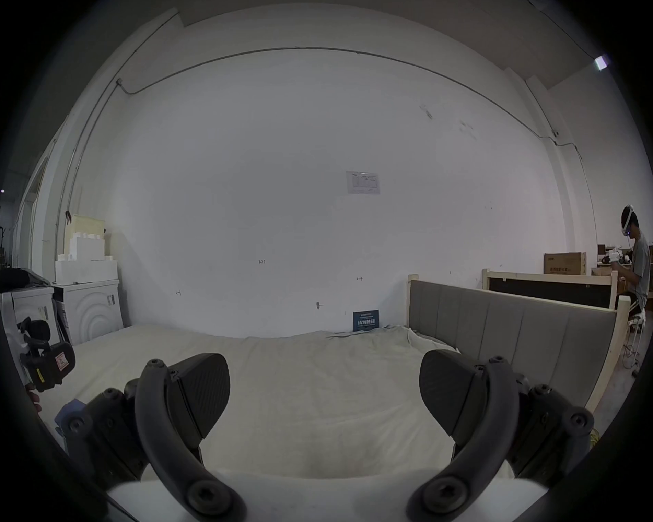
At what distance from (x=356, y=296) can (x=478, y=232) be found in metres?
1.21

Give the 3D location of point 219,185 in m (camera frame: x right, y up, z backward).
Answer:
(-0.721, 0.507, -1.125)

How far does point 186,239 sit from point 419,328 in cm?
157.0

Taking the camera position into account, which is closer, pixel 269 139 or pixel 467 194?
pixel 269 139

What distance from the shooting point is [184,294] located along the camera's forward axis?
1.09 m

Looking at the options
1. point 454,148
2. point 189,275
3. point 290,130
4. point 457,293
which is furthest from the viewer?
point 454,148

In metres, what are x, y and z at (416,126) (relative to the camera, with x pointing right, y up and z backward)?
(0.758, 1.134, -1.278)

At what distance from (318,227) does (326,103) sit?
1.02 meters

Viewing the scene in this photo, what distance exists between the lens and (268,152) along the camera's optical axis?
1158 mm

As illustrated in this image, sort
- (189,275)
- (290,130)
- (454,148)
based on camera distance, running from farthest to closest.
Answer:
(454,148) → (290,130) → (189,275)

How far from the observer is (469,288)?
0.65 metres

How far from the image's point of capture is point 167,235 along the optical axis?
1.08 metres

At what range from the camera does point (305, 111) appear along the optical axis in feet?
3.88

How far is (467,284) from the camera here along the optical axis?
1.31 metres

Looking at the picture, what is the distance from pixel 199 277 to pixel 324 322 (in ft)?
2.87

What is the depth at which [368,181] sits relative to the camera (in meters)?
1.23

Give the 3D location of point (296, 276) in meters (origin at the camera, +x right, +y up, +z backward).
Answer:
(-0.180, -0.097, -1.176)

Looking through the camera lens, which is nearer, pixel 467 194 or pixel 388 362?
pixel 388 362

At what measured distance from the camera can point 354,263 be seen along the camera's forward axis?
47.82 inches

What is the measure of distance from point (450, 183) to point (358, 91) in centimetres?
109.2

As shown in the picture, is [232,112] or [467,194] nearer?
[232,112]

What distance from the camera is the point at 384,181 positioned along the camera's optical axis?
4.071 ft

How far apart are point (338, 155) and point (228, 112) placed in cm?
97.9
